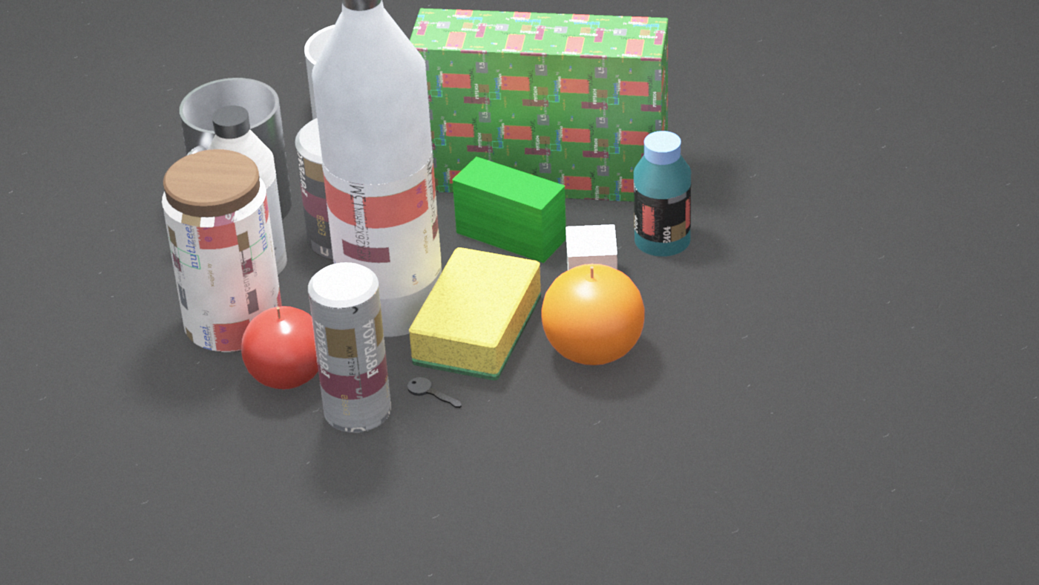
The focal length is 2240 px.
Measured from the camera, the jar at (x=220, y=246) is 1.76 meters away.
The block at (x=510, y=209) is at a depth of 1.90 meters.
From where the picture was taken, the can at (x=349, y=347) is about 1.69 meters away.
